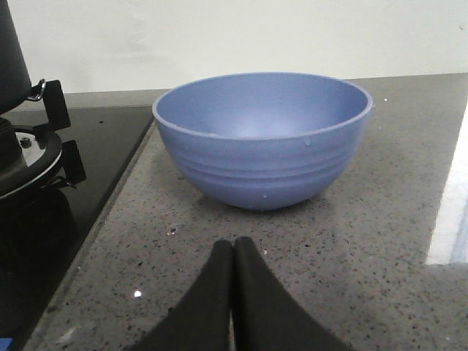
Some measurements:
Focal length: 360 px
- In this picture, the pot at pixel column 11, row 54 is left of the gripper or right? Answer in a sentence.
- With the gripper as reference, the pot at pixel column 11, row 54 sits to the left.
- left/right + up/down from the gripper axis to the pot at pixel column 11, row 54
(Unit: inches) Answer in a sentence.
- The alignment correction needed for the pot at pixel column 11, row 54 in the gripper's frame is 6.9 inches to the left and 2.2 inches up.
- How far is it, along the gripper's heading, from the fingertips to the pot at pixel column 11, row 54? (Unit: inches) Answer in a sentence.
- Along the tool axis, the pot at pixel column 11, row 54 sits beyond the tool tip by 7.9 inches.
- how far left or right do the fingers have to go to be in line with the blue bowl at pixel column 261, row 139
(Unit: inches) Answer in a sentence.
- The sideways correction needed to align the end effector with the blue bowl at pixel column 261, row 139 is 0.5 inches to the right.
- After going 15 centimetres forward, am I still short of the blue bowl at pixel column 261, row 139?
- no
